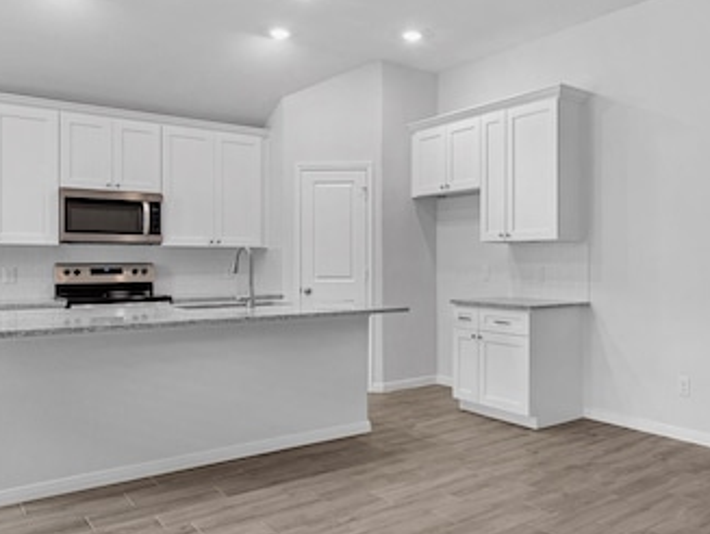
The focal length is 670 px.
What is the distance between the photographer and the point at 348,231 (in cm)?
626

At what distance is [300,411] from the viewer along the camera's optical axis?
14.7 feet

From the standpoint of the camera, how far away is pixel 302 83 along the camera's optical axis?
21.0ft

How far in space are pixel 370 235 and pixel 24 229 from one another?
2.74 metres

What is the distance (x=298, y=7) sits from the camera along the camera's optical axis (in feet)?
15.9

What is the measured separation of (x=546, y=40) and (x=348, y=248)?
2529 mm

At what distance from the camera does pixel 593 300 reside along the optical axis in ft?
15.8

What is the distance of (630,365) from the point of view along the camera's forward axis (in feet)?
14.8

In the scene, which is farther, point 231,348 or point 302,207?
point 302,207

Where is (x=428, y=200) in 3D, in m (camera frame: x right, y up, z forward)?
(0.73, 0.64, 6.36)

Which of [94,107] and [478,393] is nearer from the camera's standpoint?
[478,393]

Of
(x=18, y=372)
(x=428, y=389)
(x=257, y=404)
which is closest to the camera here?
(x=18, y=372)

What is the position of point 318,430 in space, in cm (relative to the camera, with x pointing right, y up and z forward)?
(-21, -107, 452)

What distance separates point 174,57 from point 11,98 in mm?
1247

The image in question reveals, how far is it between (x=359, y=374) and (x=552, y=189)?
190 centimetres

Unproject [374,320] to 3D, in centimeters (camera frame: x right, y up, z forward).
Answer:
(21, -47, 607)

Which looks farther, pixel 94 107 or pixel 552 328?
pixel 94 107

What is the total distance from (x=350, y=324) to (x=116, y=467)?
160 cm

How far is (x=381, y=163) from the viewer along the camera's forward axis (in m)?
6.13

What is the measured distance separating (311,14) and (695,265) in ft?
10.7

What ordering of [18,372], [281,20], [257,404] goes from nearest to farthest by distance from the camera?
[18,372] → [257,404] → [281,20]

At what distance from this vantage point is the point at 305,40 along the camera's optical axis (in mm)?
5560

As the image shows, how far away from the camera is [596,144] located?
15.6 feet
